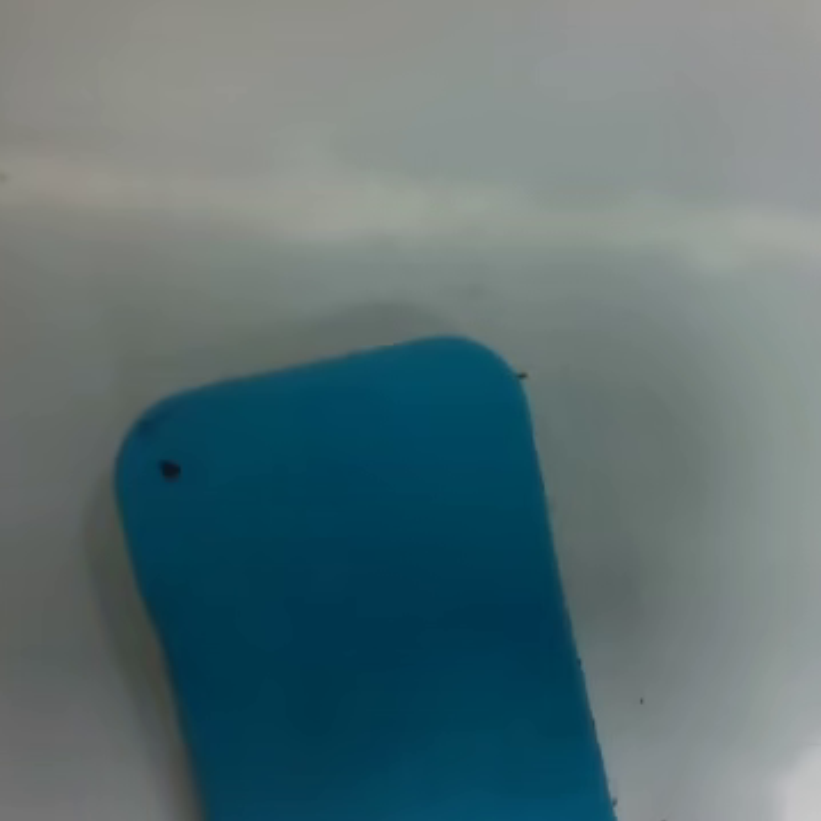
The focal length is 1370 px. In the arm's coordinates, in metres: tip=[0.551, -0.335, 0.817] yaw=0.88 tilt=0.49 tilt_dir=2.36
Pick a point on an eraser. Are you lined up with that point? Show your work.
Eraser: at (378, 664)
Where the gripper would land: (504, 708)
Gap right in the picture ≈ -0.016 m
Gap up in the picture ≈ 0.006 m
Picture right, in the arm's axes = (cos(yaw), sin(yaw)) = (cos(0.88), sin(0.88)) = (0.637, 0.771)
Picture up, in the arm's axes = (-sin(yaw), cos(yaw)) = (-0.771, 0.637)
Move = gap right × picture right + gap up × picture up = -0.016 × (0.637, 0.771) + 0.006 × (-0.771, 0.637) = (-0.015, -0.009) m
Goal = tip + move = (0.551, -0.335) + (-0.015, -0.009) = (0.536, -0.344) m
Distance to move = √((-0.015)² + (-0.009)²) = 0.017 m
Lined up (within 0.02 m)? 0.017 < 0.02, so yes
